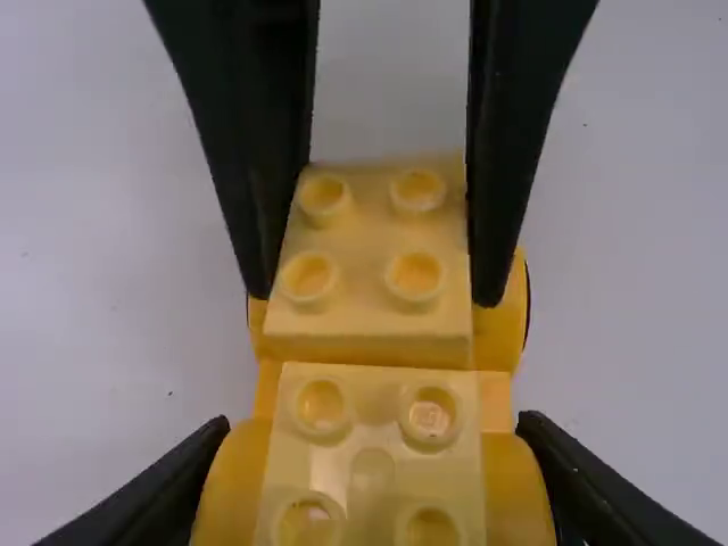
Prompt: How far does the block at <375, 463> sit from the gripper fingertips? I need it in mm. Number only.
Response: 32

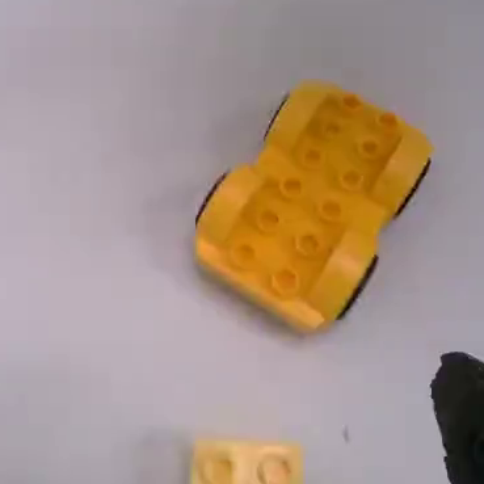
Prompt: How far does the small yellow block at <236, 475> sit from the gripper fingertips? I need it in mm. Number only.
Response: 68

